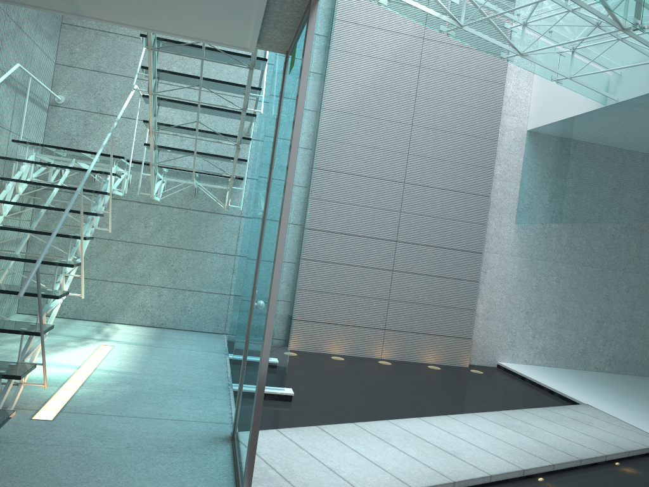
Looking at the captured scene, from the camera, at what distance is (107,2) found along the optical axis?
2.52m

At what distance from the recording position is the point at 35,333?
2.83 m

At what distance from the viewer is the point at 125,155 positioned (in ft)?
18.2

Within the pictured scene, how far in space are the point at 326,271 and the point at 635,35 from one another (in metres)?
3.37

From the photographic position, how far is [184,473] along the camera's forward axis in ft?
7.97

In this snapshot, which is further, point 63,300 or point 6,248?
point 63,300

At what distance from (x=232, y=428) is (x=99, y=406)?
79 cm

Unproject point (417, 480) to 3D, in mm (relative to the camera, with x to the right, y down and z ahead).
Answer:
(447, 1229, 2689)

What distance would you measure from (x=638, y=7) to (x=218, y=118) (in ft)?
12.4

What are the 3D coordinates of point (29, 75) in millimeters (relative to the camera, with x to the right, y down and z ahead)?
(-2371, -1196, 4515)

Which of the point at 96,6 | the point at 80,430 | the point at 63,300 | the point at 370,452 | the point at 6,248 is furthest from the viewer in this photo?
the point at 63,300

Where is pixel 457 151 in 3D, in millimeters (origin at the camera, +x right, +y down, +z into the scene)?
(1428, -783, 6042)

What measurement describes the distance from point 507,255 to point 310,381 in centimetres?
299

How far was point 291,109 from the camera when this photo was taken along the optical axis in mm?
2375

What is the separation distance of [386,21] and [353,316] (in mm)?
3100

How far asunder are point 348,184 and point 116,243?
239 centimetres

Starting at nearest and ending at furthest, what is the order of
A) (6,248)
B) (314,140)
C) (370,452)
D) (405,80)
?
(370,452), (314,140), (6,248), (405,80)

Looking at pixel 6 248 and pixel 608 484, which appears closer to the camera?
pixel 608 484

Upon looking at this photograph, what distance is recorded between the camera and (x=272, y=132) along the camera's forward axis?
327 centimetres

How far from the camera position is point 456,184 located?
605 centimetres

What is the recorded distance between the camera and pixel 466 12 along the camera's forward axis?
4.09 m

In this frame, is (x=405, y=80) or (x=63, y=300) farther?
(x=405, y=80)

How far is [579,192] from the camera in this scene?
5331 mm
